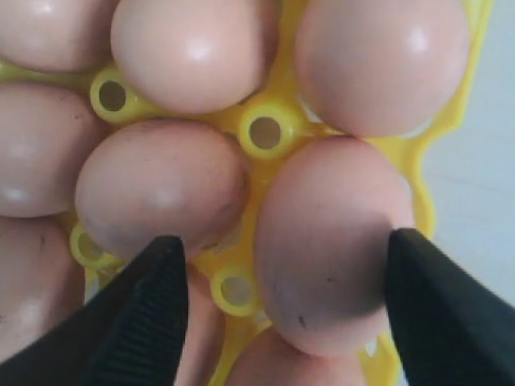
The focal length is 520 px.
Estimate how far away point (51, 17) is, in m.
0.139
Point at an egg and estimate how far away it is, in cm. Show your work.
Location: (382, 40)
Edges: (296, 47), (470, 47)
Size in pixels = 470 - 296 = 174 px
Physical size: about 4.0 cm
Distance from the camera = focal length * physical size / size in pixels = 520 * 4.0 / 174 = 12.0 cm
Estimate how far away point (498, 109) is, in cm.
18.1
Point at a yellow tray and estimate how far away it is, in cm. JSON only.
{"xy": [272, 125], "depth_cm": 14.0}
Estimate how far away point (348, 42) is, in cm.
11.6
